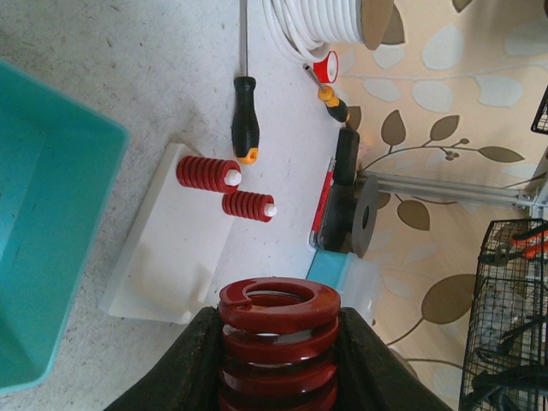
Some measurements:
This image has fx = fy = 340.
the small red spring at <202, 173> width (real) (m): 0.027
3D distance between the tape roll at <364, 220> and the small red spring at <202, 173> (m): 0.555
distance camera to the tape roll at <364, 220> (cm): 77.9
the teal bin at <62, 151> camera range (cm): 20.8
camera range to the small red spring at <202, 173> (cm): 29.4
